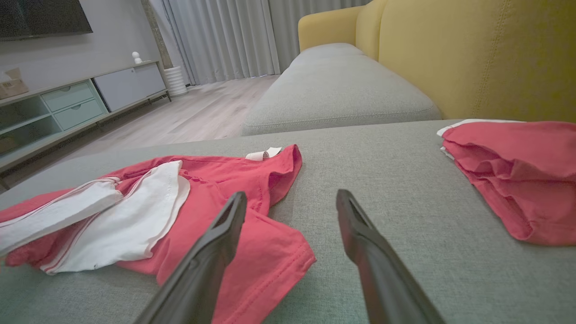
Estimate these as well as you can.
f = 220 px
Q: Where in the image can you see any garment?
A: 216,188
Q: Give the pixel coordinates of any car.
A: can't see any car
Q: distance camera the yellow backrest at 472,54
Give it in feet. Number only.
A: 1.5
